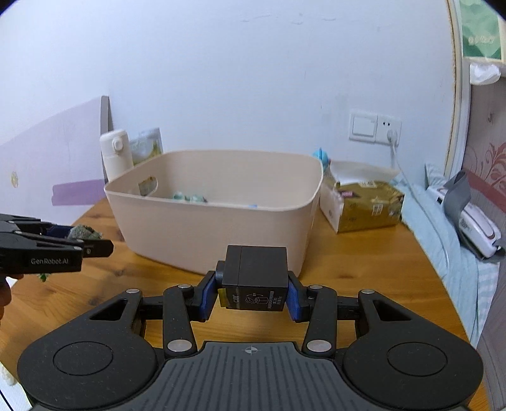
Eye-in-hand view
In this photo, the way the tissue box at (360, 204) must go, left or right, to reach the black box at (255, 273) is left.
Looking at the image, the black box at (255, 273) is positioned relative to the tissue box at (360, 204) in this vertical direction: down.
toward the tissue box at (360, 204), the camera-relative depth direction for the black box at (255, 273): farther
